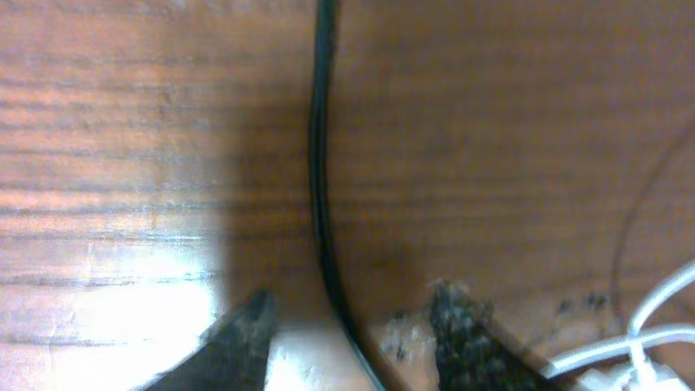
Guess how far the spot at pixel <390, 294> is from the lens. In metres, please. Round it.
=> Looks like 0.10 m.
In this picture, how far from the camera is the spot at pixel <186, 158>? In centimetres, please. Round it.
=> Roughly 9 cm.
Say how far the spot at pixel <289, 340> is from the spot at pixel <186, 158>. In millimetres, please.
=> About 59 mm, straight-line.
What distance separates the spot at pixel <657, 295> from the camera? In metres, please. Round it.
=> Depth: 0.12 m.
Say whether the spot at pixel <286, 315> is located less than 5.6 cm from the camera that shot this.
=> No
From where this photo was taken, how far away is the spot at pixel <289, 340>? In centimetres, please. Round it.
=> The camera is 10 cm from the spot at pixel <289, 340>.
